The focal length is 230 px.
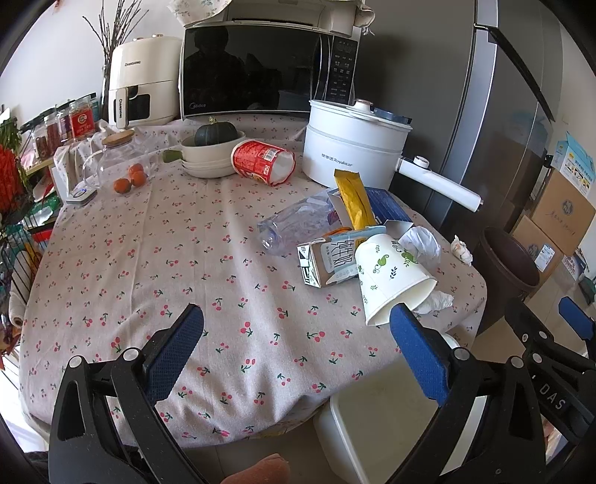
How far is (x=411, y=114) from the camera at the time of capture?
1.784 ft

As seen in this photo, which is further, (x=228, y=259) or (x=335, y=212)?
(x=335, y=212)

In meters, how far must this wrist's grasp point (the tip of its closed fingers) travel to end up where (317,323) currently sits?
0.113

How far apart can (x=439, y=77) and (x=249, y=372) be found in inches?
28.76

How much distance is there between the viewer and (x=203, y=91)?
43.8 centimetres

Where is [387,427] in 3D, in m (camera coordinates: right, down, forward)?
(0.112, 0.229, 0.200)

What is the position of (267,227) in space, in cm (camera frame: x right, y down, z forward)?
(-3.8, -2.0, 29.0)

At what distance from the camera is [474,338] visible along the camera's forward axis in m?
0.321

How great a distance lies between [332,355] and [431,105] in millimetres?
640

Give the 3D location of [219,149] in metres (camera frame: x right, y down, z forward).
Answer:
(-0.158, -0.193, 0.423)

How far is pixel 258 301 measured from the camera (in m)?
0.242

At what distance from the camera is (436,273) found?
31.7cm

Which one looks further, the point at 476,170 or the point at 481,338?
the point at 481,338

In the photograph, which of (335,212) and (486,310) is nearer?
(335,212)

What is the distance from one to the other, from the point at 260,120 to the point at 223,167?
9.06 inches

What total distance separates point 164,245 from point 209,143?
0.262 m

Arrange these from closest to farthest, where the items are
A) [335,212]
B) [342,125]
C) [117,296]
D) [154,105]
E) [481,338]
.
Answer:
[117,296] → [335,212] → [342,125] → [154,105] → [481,338]

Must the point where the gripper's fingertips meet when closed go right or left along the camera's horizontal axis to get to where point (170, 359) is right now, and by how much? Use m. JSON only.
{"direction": "left", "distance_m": 0.050}

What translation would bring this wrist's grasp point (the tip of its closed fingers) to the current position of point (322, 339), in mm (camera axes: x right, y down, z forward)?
(25, 62, 84)

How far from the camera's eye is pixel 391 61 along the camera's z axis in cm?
53.3

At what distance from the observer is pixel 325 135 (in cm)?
41.6

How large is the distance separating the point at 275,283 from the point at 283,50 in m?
0.556

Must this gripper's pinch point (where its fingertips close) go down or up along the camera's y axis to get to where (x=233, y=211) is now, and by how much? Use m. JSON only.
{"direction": "up", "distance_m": 0.087}

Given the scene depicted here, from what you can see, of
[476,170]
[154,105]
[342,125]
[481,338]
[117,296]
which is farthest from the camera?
[481,338]

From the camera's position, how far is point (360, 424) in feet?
0.640

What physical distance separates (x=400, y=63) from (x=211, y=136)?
61.8 centimetres

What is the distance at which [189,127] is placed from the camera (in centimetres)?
51.7
